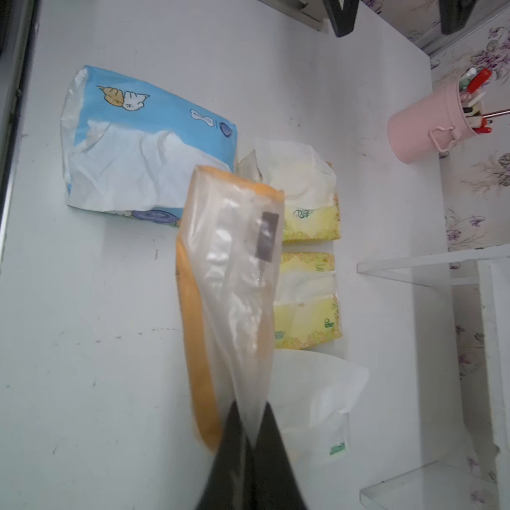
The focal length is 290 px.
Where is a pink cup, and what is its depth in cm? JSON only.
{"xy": [427, 128], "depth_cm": 48.7}
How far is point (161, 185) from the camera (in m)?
0.23
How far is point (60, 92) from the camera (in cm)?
25.5
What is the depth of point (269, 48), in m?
0.40
